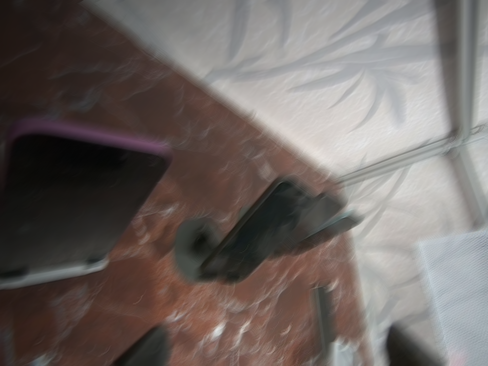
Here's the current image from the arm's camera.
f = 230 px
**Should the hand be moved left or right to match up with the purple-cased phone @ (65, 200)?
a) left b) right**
a

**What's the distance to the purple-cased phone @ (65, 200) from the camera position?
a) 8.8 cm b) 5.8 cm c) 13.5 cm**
c

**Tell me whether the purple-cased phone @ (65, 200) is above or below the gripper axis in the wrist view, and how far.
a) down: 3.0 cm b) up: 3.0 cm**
b

